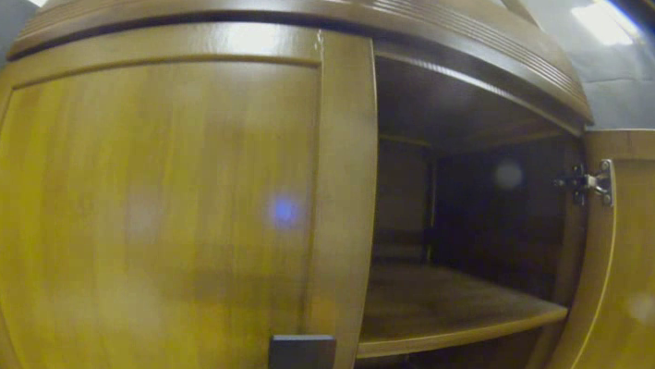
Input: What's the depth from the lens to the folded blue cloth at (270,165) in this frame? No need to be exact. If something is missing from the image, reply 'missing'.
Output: missing
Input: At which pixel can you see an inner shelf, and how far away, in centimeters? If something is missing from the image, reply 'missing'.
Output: (442,312), 23cm
